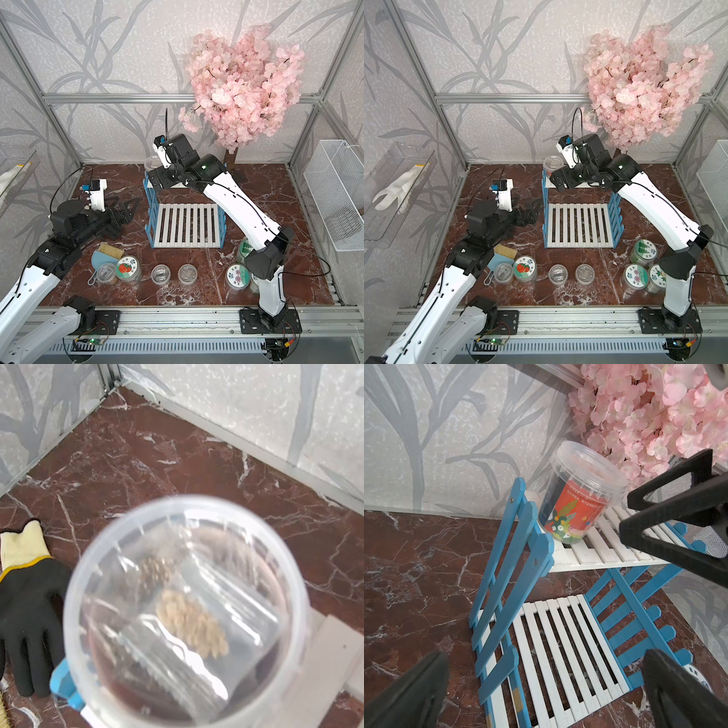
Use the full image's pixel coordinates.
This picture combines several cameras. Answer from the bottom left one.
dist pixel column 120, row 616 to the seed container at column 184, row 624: 1.8 cm.
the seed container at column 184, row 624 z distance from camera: 9.6 cm.
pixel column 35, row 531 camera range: 53.4 cm.
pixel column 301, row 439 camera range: 54.0 cm.
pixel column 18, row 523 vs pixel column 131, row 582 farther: Pixel column 18, row 523.
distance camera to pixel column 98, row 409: 66.3 cm.
